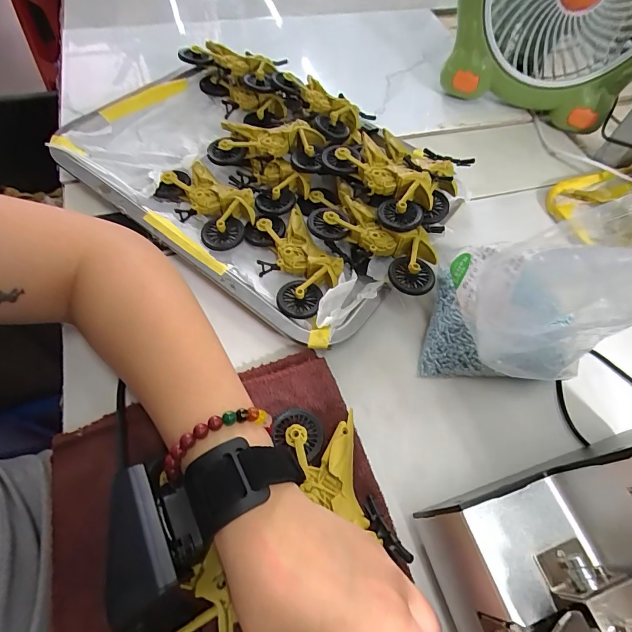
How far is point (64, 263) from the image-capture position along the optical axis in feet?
0.795

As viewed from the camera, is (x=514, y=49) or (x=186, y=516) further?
(x=514, y=49)

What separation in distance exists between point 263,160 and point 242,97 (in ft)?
0.357

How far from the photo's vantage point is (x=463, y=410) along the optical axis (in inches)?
11.63

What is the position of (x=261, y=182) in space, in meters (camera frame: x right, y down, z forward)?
(-0.053, -0.129, 0.369)

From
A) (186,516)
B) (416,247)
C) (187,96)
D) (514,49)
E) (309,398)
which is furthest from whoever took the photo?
(514,49)

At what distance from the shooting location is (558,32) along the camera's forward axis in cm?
47.1

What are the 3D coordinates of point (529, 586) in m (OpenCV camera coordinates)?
(0.096, 0.122, 0.172)

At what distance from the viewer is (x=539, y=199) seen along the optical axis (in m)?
0.429

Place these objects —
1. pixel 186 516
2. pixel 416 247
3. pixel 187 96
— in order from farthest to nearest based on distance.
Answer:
pixel 187 96 → pixel 416 247 → pixel 186 516

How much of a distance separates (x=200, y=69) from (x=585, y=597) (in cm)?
52.4

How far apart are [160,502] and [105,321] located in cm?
12.1

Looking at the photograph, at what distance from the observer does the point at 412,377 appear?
306mm

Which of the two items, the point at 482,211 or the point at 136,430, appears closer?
the point at 136,430

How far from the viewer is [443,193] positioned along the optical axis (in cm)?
35.7

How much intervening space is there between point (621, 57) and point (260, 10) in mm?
1734

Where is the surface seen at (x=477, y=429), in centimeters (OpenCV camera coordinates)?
(12.2, 8.6, 28.9)

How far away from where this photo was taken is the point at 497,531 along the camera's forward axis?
18.3 centimetres

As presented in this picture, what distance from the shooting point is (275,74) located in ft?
1.304

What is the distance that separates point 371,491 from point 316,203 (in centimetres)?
25.2

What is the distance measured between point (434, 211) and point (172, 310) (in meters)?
0.242

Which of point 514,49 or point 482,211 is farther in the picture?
point 514,49

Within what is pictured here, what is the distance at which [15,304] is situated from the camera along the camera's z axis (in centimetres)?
23.4
